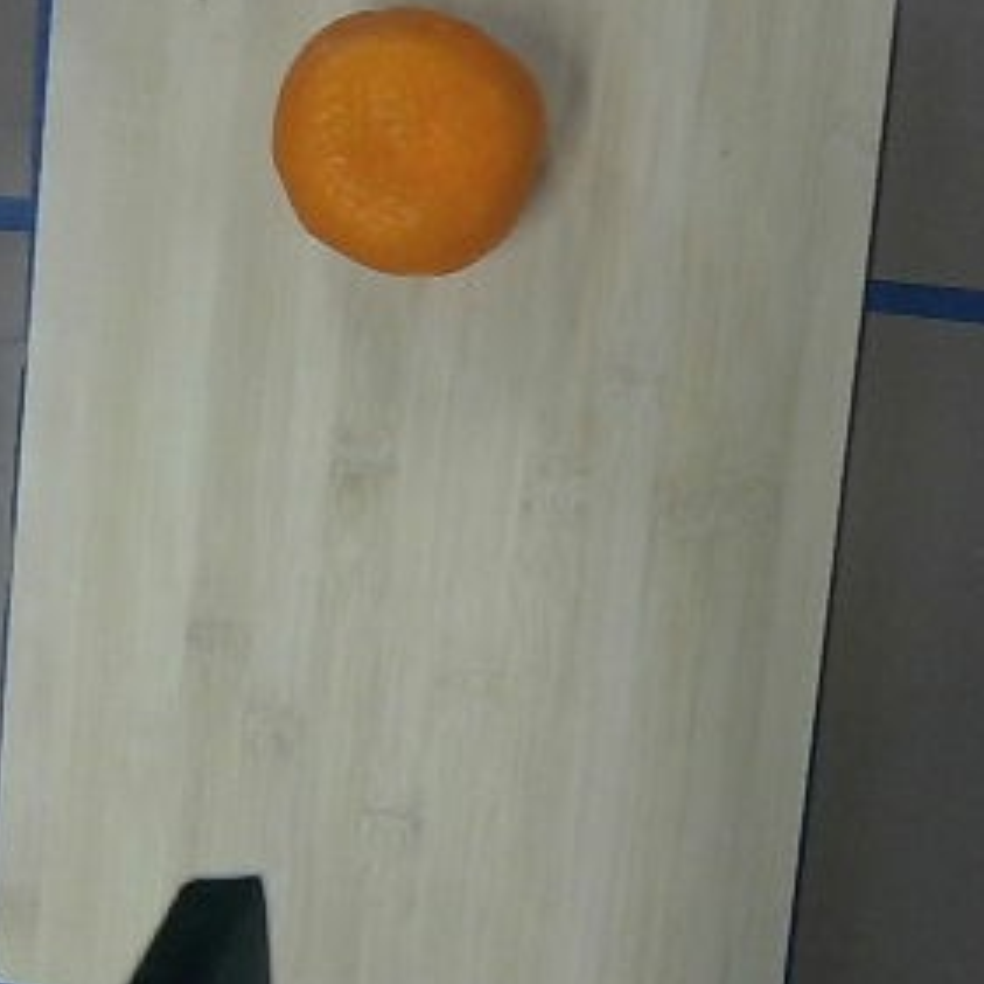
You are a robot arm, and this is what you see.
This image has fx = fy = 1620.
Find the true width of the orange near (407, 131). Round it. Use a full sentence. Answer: In reality, the orange near (407, 131) is 7 centimeters wide.
